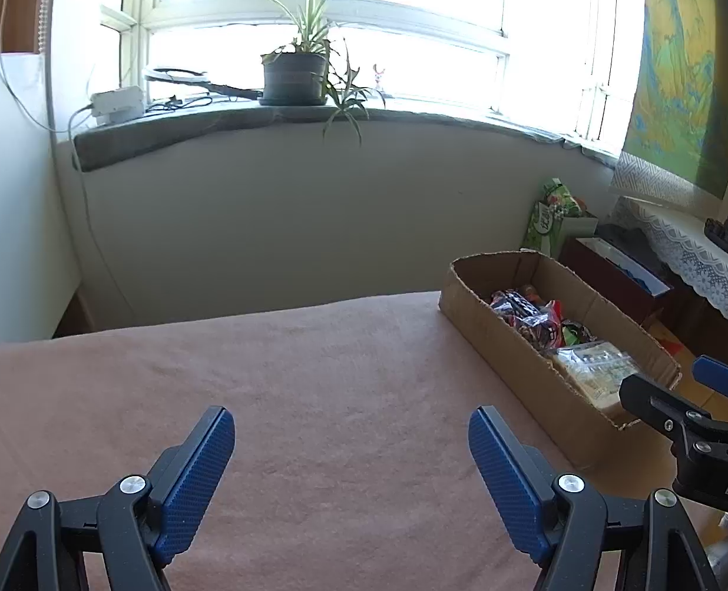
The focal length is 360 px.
Which is further into the scene, the surface at (x=289, y=479) or the surface at (x=403, y=324)?
A) the surface at (x=403, y=324)
B) the surface at (x=289, y=479)
Answer:
A
What is the distance between the camera and the surface at (x=228, y=507)?
A) 1.2 inches
B) 2.3 inches
C) 4.3 inches
D) 8.2 inches
Answer:
D
Can you tell how far the surface at (x=415, y=146) is from the camera?
A) 29.7 inches
B) 13.6 inches
C) 141.9 inches
D) 64.9 inches
Answer:
A
Along the viewing direction, how far away is the surface at (x=482, y=504)?
A) 14.9 inches
B) 8.8 inches
Answer:
B
please estimate depth for the surface at (x=492, y=437)
A) 3.8 inches
B) 2.0 inches
Answer:
A
the depth at the surface at (x=189, y=122)?
A) 14.4 inches
B) 22.6 inches
C) 9.1 inches
D) 35.5 inches
Answer:
B
